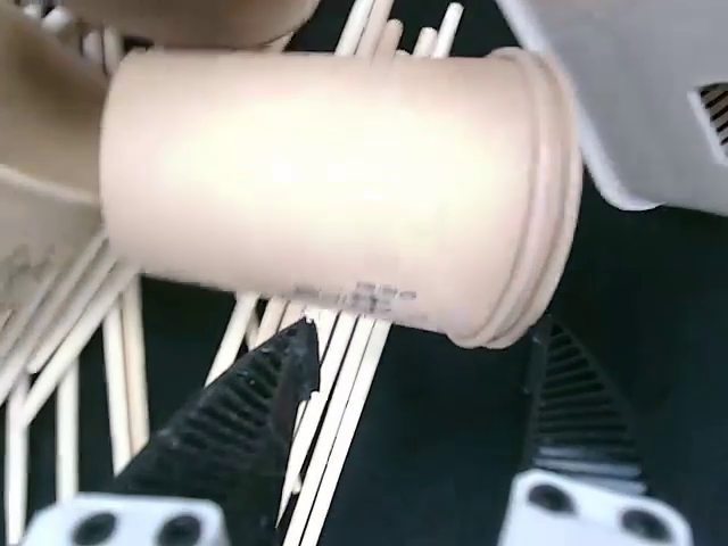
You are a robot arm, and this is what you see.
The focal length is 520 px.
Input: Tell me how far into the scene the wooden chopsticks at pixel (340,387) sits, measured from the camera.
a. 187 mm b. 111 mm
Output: a
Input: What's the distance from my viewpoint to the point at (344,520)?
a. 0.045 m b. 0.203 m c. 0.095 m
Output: b
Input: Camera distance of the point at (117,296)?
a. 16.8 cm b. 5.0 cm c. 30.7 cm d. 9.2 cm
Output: a
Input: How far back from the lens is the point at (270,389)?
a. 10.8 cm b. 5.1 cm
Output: a
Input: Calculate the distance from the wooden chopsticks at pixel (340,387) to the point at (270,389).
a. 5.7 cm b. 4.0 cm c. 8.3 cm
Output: c
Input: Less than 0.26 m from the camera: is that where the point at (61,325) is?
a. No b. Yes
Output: b
